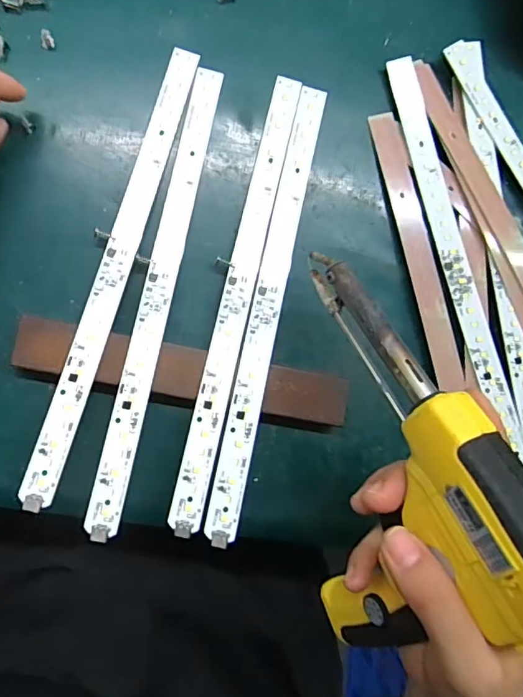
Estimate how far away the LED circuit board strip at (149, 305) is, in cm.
29.7
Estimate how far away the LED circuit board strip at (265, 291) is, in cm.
30.5
